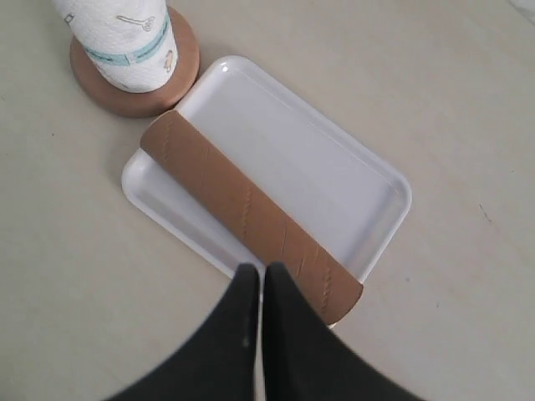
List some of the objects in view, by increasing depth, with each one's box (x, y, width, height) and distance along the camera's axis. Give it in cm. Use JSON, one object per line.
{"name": "paper towel roll", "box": [53, 0, 125, 93], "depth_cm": 32.2}
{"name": "brown cardboard tube", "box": [140, 110, 223, 214], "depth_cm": 37.5}
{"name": "brown paper towel holder", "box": [70, 7, 130, 111], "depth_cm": 40.2}
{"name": "white tray", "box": [122, 56, 289, 226], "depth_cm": 44.6}

